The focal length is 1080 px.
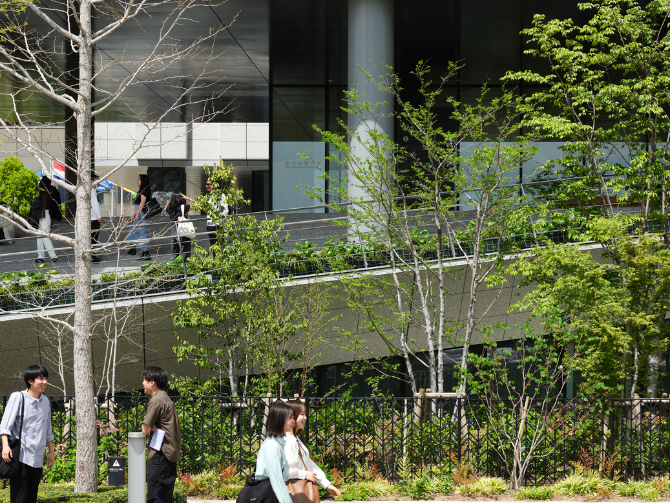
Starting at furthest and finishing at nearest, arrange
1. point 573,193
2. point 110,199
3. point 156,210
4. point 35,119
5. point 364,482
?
point 110,199 → point 35,119 → point 156,210 → point 573,193 → point 364,482

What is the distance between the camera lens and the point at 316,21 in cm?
2295

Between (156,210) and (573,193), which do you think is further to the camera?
(156,210)

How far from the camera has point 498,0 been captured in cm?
2111

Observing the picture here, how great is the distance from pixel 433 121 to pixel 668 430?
252 inches

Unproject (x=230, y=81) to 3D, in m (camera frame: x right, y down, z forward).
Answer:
(-2.80, -4.60, 29.79)

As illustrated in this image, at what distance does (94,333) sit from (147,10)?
618 centimetres

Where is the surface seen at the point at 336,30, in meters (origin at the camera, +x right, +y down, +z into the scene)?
(0.04, -4.76, 23.65)

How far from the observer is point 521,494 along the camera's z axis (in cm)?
1435

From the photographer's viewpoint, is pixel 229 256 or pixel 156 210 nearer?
pixel 229 256

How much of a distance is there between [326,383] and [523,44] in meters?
8.98

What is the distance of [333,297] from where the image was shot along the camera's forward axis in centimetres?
1867

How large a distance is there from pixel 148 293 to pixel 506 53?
11.4 meters

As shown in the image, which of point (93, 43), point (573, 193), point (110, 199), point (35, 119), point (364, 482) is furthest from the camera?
point (110, 199)

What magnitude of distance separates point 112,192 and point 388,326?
1179 inches

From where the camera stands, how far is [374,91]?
2100cm

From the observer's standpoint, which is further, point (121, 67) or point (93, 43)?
point (121, 67)

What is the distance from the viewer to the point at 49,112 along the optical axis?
3393 cm

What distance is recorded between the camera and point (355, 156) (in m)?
19.4

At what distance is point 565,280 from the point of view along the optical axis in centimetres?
1540

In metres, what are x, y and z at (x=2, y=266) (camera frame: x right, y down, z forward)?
(-6.84, 0.33, 23.01)

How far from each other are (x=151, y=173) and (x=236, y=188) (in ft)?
80.5

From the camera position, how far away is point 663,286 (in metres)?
16.1
